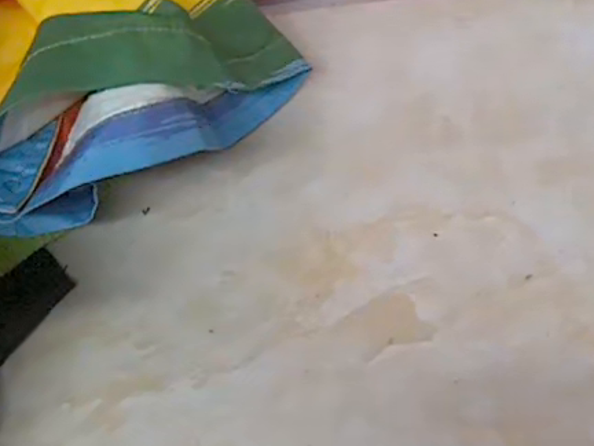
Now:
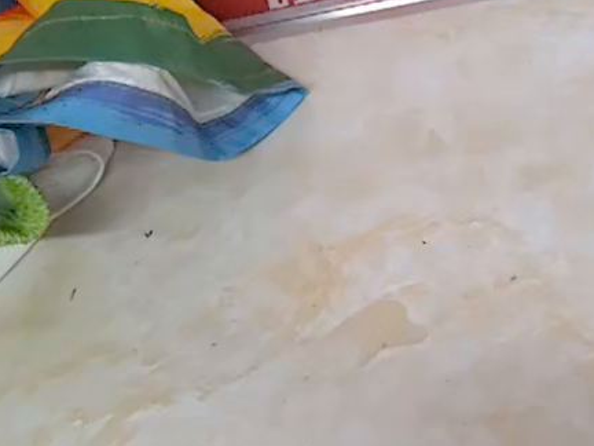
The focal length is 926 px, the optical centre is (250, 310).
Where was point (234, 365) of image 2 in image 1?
[232, 354]
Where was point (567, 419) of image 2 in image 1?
[581, 429]
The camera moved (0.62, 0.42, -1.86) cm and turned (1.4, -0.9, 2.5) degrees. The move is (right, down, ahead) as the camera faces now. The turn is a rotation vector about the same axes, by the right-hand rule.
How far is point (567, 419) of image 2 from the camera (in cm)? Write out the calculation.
Match in image 1: (581, 429)
Lens distortion: small, but non-square pixels can throw off triangulation
Depth ≈ 33.8 cm
